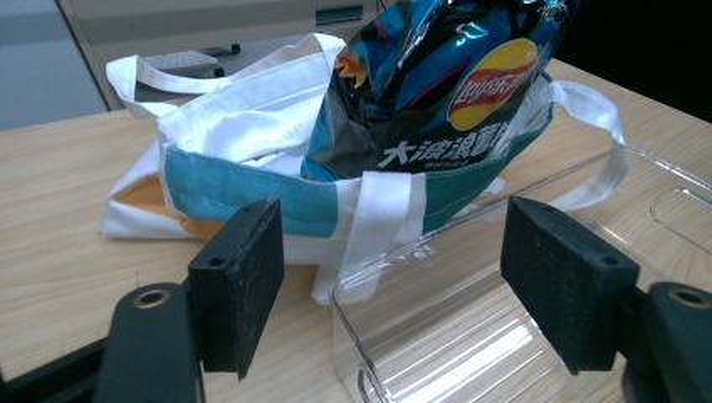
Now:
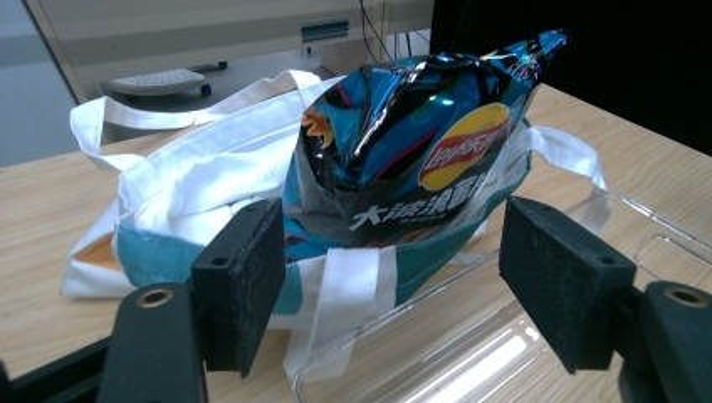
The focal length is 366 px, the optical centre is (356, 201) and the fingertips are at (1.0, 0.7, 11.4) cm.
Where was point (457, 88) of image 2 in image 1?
[490, 18]
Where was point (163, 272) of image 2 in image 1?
[207, 193]
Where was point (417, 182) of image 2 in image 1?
[446, 117]
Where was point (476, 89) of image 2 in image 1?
[507, 22]
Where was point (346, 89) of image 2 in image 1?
[383, 23]
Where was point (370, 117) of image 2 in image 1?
[408, 43]
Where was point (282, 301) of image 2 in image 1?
[319, 221]
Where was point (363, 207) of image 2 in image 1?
[394, 141]
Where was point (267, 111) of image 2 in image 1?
[292, 71]
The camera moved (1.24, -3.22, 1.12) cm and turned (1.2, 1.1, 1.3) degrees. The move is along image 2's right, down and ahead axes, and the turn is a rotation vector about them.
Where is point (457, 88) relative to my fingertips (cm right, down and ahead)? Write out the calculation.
Match in image 1: (490, 18)
Lens distortion: small
Without the rotation = (490, 18) rotated by (-1.2, -1.1, -1.3) degrees = (477, 26)
Parallax in y = 26 - 88 = -62 px
Pixels from centre = 26 - 201 = -175 px
Depth = (focal length * move down - pixels from centre * move ahead) / parallax = (366 * (-3.22) - (-175) * 1.12) / (-62) = (-1178.52 - (-196)) / (-62) = -982.52 / (-62) = 15.8 cm
Right of the camera = (x - centre x) * depth / focal length = (457 - 356) * 15.8 / 366 = 4.4 cm
Down from the camera = (y - centre y) * depth / focal length = (88 - 201) * 15.8 / 366 = -4.9 cm
Offset = (right, down, depth) - fingertips = (4.4, -4.9, 15.8) - (1.0, 0.7, 11.4) = (3.4, -5.6, 4.4) cm
Between the fingers? no
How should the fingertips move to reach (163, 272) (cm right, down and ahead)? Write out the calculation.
Match in image 1: (207, 193)
Lens distortion: small
Without the rotation = (207, 193) rotated by (-1.2, -1.1, -1.3) degrees = (199, 204)
Parallax in y = 204 - 272 = -68 px
Pixels from centre = 204 - 201 = 3 px
Depth = (focal length * move down - pixels from centre * move ahead) / parallax = (366 * (-3.22) - 3 * 1.12) / (-68) = (-1178.52 - 3.36) / (-68) = -1181.88 / (-68) = 17.4 cm
Right of the camera = (x - centre x) * depth / focal length = (163 - 356) * 17.4 / 366 = -9.2 cm
Down from the camera = (y - centre y) * depth / focal length = (272 - 201) * 17.4 / 366 = 3.4 cm
Offset = (right, down, depth) - fingertips = (-9.2, 3.4, 17.4) - (1.0, 0.7, 11.4) = (-10.2, 2.7, 6.0) cm
Between the fingers? no
